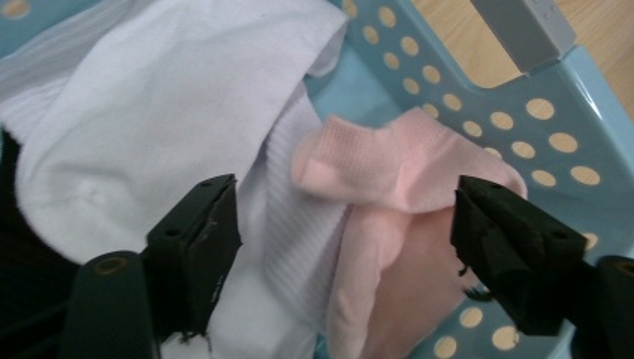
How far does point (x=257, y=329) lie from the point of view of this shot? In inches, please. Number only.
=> 5.9
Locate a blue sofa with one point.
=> No blue sofa in this image
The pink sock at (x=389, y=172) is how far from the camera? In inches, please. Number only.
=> 5.2
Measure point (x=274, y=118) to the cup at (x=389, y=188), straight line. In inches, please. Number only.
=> Not found
